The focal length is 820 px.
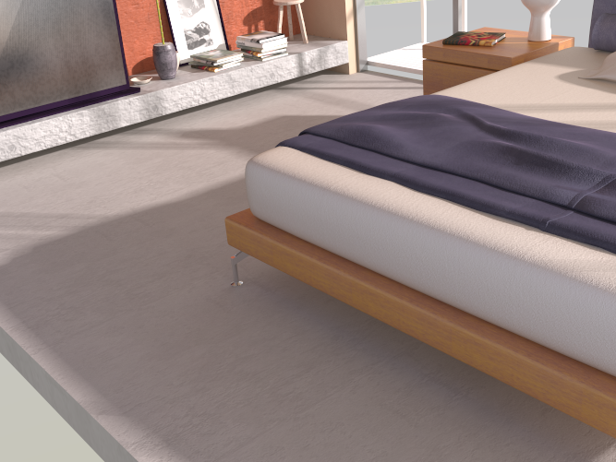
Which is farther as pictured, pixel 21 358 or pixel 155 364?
pixel 21 358

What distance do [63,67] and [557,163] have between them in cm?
345

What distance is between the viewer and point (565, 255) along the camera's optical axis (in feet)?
7.32

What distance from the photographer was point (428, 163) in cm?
288

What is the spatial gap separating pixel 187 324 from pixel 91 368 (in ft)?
1.34

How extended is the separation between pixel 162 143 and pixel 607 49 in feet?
8.92

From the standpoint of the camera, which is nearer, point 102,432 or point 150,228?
point 102,432

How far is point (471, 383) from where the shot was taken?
2.69m

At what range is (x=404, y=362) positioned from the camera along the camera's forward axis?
282 centimetres

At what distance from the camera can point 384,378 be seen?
9.01 ft

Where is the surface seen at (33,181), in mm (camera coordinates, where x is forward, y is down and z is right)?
(4810, -295, -1625)

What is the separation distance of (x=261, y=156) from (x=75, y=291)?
3.38 ft

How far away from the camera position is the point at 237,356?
293 centimetres

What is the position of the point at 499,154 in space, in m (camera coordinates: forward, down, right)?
(2.86, -0.27, 0.66)

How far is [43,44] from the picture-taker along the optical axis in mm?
4971

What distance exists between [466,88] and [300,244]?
1296 mm

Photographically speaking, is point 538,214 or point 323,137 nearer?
point 538,214

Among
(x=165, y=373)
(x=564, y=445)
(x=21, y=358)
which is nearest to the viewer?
(x=564, y=445)

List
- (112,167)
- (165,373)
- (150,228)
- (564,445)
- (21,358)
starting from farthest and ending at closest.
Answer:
(112,167) > (150,228) > (21,358) > (165,373) > (564,445)

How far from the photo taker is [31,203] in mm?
4480

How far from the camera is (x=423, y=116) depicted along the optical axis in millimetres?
3343

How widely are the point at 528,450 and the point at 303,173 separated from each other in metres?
1.21

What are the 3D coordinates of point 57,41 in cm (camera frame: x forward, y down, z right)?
(502, -117, -155)
